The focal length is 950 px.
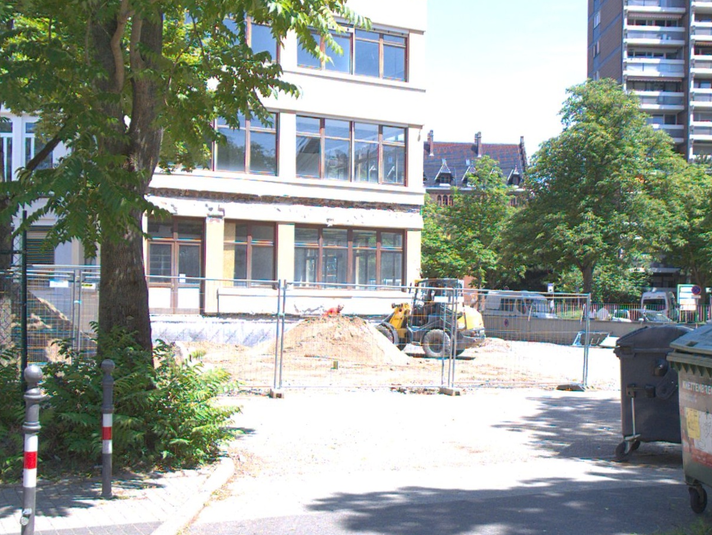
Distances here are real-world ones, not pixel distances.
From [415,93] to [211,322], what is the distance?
12.7 metres

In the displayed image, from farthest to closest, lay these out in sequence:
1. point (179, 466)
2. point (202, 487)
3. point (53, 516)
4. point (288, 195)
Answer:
point (288, 195) → point (179, 466) → point (202, 487) → point (53, 516)

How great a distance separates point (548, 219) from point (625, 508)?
4198 centimetres

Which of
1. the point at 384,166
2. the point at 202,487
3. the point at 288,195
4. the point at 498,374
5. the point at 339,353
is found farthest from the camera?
the point at 384,166

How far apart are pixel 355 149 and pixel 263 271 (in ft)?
29.3

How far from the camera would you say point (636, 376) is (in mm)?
10292

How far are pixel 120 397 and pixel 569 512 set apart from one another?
163 inches

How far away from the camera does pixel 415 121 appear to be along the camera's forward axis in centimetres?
4063

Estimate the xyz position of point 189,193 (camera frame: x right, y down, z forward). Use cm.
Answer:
(-626, -266, 3634)

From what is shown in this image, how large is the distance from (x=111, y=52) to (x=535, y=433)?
22.8 ft

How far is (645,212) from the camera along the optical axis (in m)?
46.3

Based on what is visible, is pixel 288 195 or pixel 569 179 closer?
pixel 288 195

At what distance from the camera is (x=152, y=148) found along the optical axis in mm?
9827

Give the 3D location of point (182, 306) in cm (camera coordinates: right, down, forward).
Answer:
(-654, 140, 3633)

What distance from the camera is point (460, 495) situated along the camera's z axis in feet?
26.2

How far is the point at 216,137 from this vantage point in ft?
26.9

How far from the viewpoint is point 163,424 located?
8.80 m

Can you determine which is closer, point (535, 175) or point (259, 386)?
point (259, 386)

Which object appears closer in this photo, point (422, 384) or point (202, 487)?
point (202, 487)

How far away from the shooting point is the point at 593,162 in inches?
2000

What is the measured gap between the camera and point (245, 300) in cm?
3710

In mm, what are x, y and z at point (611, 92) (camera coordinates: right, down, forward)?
(13935, -9073, 51665)

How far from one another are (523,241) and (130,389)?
4258cm
